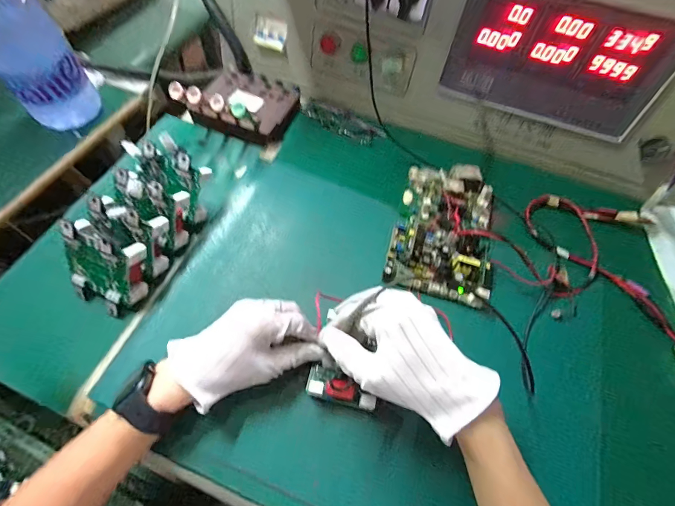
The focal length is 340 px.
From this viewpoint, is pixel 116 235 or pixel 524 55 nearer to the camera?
pixel 116 235

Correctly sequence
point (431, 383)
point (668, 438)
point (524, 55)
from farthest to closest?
point (524, 55) → point (668, 438) → point (431, 383)

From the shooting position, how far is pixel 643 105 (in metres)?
0.441

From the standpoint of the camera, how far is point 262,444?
13.29 inches

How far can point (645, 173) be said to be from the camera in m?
0.480

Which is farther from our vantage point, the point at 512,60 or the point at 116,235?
the point at 512,60

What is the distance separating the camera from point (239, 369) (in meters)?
0.311

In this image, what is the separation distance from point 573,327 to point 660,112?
30.1 cm

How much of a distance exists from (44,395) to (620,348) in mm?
677

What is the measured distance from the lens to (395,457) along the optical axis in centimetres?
33.3

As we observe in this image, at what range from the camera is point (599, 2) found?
39.6cm

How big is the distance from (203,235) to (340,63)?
0.336m

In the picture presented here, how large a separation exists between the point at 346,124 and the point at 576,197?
0.376m

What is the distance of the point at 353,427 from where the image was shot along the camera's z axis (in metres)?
0.348

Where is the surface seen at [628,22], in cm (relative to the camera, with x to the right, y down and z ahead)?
(34.0, -26.9, 40.1)

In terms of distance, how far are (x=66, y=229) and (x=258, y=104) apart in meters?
0.329

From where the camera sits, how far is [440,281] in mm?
419

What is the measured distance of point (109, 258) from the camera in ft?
1.161

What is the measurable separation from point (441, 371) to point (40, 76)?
0.653 metres

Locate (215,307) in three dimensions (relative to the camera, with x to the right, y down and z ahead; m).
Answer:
(-0.138, 0.062, 0.390)

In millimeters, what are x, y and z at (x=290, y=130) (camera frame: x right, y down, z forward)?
(-76, -196, 548)

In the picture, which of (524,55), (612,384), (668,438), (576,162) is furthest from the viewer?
(576,162)

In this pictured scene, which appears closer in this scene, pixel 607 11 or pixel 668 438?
pixel 668 438
